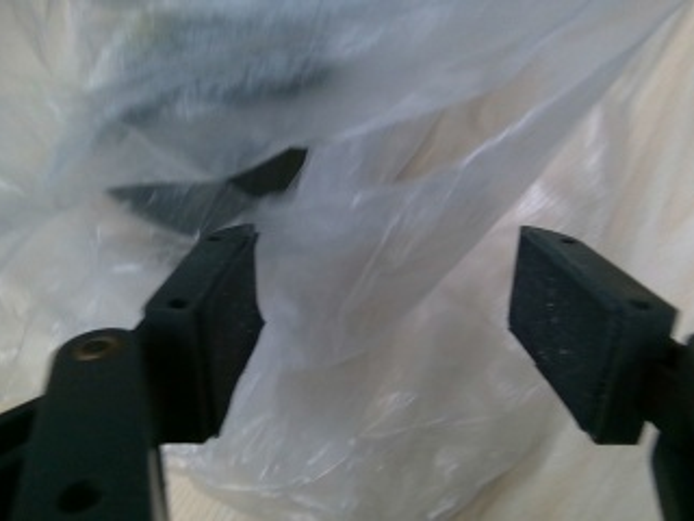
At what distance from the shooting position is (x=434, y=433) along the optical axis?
0.142 meters

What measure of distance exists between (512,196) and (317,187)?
0.213 ft

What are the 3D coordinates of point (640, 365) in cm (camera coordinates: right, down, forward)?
(4.7, 1.7, 7.4)

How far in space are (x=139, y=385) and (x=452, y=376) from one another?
10.1 centimetres

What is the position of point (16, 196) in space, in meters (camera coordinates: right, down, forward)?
(-0.138, -0.027, 0.197)

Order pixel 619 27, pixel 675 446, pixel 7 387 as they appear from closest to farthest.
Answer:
pixel 675 446 < pixel 619 27 < pixel 7 387

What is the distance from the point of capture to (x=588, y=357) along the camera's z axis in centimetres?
7.9

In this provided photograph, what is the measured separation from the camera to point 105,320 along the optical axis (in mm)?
181

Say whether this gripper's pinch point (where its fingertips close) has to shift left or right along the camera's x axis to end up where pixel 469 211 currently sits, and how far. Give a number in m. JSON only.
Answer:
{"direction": "right", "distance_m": 0.026}

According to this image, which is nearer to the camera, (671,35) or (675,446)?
(675,446)

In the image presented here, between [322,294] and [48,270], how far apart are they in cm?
11.6

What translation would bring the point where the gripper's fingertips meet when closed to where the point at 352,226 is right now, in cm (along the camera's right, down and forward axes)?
(-1.0, -1.3, 4.7)

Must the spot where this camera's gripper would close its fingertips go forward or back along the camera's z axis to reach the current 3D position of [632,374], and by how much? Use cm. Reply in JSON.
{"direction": "back", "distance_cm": 3.7}

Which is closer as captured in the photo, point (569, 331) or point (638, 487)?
point (569, 331)

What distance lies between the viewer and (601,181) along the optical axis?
141 mm

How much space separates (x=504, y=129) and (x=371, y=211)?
0.162 feet

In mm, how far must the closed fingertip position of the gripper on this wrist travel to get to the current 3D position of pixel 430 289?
41

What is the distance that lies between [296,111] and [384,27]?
4.2 centimetres

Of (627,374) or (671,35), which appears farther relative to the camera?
(671,35)

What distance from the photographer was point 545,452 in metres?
0.133

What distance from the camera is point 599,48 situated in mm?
148

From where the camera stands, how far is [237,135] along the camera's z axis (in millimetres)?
174

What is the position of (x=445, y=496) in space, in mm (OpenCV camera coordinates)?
(29, 69, 138)

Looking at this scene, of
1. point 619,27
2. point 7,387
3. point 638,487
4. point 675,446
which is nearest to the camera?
point 675,446

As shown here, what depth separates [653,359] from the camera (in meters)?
0.073

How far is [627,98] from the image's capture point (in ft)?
0.469

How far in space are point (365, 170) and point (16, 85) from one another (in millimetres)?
161
